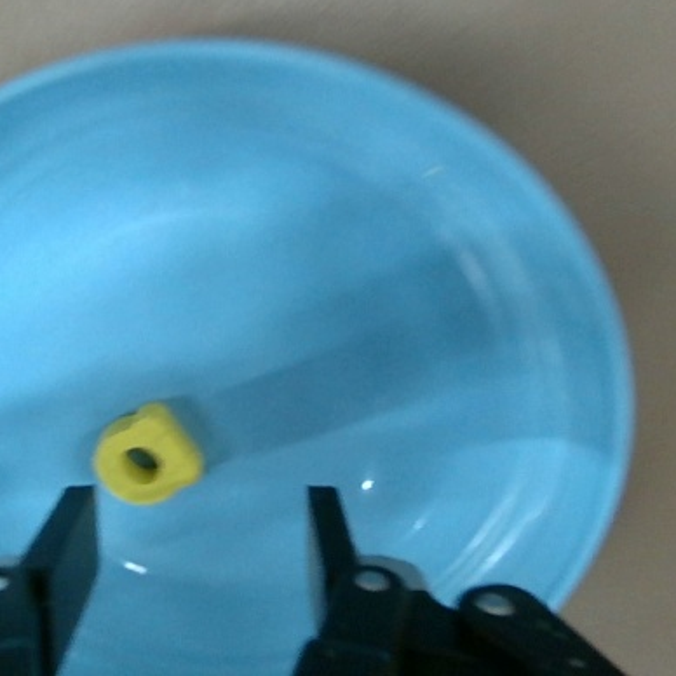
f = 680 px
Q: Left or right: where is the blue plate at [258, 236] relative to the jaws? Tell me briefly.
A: In this image, the blue plate at [258, 236] sits on the gripper's right.
